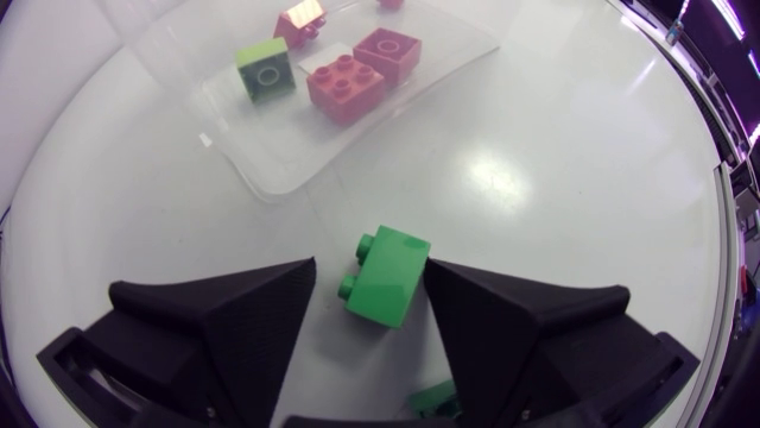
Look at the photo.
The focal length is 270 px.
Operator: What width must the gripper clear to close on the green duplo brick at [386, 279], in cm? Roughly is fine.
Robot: 2 centimetres
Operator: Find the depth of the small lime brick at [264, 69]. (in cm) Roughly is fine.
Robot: 14 centimetres
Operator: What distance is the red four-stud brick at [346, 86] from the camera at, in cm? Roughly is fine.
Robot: 13 centimetres
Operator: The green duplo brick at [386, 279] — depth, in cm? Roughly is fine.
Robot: 8 centimetres
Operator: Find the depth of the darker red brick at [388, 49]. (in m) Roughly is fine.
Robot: 0.15 metres
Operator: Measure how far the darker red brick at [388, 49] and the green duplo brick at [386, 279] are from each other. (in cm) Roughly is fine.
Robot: 13 centimetres
